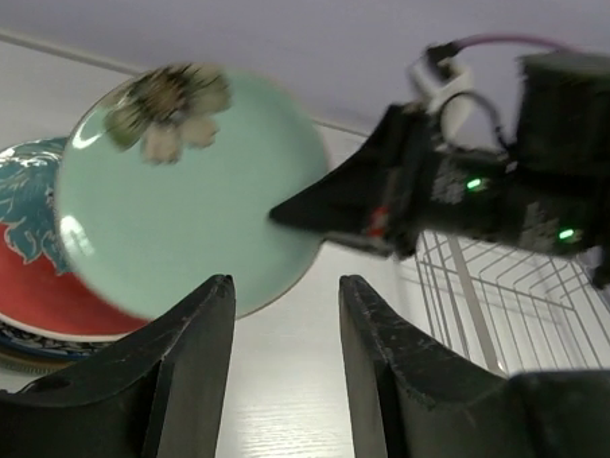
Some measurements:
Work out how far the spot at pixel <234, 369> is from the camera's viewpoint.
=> 46.1 cm.
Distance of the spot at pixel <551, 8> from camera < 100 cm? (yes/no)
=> Yes.
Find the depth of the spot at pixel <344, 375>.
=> 51.1 cm.
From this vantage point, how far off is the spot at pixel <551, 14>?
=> 78.5 cm.
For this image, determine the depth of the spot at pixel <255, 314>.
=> 51.0 cm.
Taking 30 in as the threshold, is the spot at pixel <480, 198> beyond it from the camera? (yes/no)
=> No.
